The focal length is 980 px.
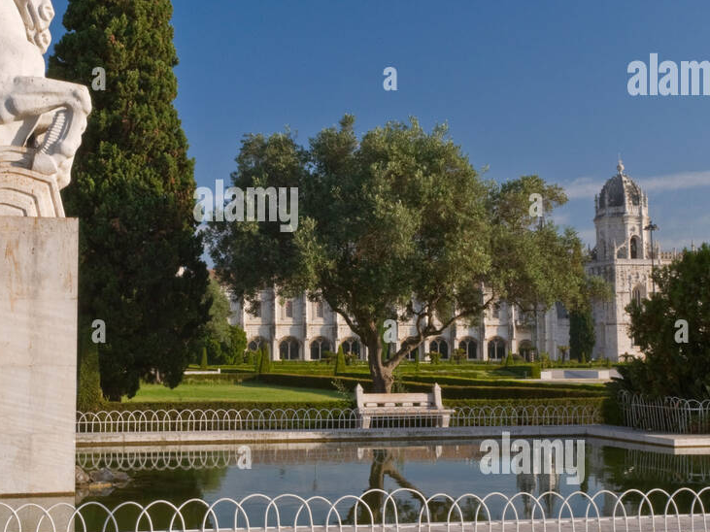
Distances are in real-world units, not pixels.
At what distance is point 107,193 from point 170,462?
285 inches

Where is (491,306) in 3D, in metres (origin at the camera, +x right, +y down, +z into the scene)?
(2.94, 0.87, 21.74)

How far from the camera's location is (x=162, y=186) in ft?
58.1

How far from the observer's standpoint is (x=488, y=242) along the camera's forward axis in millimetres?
20087

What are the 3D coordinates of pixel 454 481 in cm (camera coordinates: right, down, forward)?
(94, 207, 965)

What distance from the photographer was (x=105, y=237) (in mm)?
16816

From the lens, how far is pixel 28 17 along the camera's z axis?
902 centimetres

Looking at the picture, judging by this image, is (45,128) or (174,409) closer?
(45,128)

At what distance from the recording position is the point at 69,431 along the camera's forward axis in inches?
318

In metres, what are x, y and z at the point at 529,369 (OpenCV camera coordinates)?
(8.49, 5.06, 49.36)

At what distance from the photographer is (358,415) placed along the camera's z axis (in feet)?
50.4

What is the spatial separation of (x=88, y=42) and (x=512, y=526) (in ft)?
45.9

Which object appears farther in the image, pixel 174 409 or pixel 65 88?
pixel 174 409

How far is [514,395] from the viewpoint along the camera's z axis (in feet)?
84.6

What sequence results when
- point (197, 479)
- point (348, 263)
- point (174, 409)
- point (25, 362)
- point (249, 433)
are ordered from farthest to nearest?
point (348, 263) → point (174, 409) → point (249, 433) → point (197, 479) → point (25, 362)

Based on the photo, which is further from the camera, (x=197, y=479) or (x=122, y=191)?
(x=122, y=191)

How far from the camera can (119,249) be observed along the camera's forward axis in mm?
17047

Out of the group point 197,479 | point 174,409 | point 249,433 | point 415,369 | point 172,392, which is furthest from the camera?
point 415,369

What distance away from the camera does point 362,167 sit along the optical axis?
20036 mm

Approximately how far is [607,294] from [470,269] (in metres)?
9.03

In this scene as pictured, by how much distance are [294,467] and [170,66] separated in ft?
33.2

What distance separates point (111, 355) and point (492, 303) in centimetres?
854

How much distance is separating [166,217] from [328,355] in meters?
38.0
